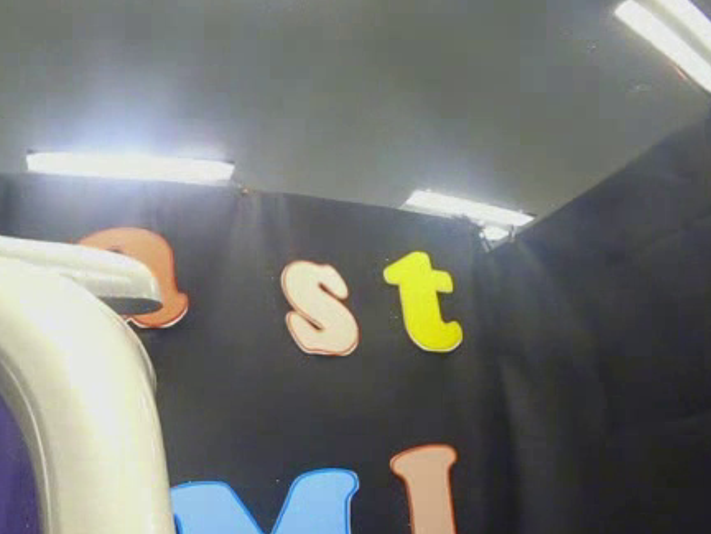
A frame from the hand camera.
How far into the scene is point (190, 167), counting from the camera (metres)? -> 2.972 metres
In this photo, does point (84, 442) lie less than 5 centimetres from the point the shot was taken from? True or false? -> False
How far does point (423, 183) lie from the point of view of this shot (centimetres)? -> 357.6 centimetres
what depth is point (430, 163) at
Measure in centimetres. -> 338.3 centimetres
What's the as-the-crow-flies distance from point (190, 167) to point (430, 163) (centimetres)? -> 147.7 centimetres
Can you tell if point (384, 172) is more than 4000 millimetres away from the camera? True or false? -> False
